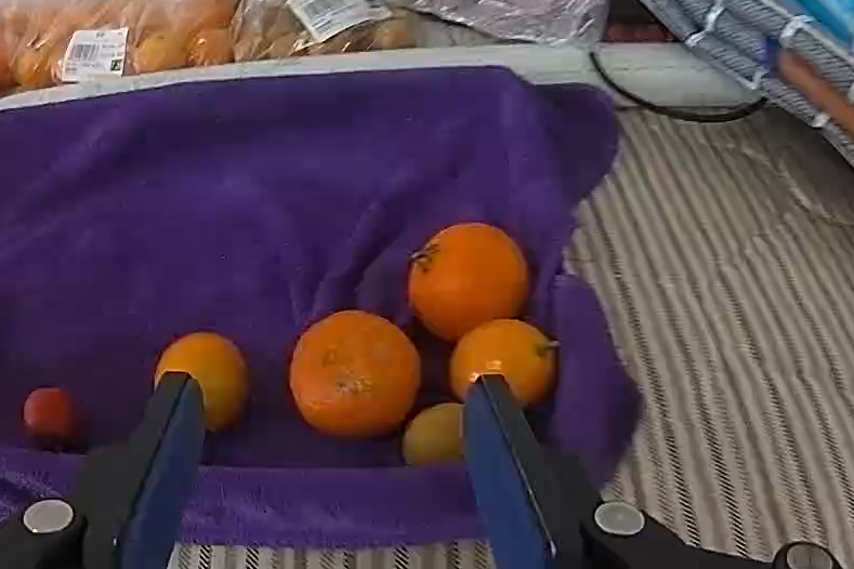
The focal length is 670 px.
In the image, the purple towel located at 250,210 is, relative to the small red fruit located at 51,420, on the right.
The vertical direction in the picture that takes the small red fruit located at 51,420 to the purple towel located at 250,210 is up.
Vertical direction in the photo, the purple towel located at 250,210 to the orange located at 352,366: down.
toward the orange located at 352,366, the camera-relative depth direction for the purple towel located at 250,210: closer
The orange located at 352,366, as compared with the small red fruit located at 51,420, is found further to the right in the image.
